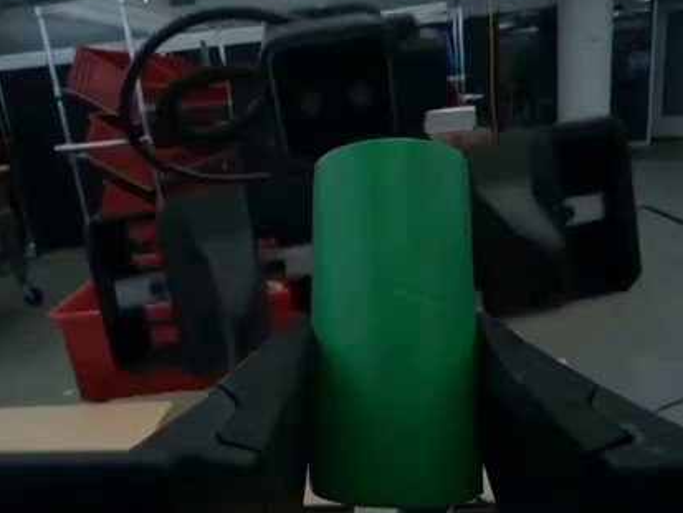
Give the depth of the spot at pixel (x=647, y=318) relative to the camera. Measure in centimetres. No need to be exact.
Approximately 263 centimetres

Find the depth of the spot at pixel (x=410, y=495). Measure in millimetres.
Approximately 84 millimetres

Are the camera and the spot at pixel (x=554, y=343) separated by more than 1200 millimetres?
Yep

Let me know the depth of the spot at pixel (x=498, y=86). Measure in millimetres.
Approximately 5233 millimetres

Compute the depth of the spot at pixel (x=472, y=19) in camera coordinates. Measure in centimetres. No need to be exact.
Approximately 509 centimetres

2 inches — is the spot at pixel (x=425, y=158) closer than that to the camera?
Nope

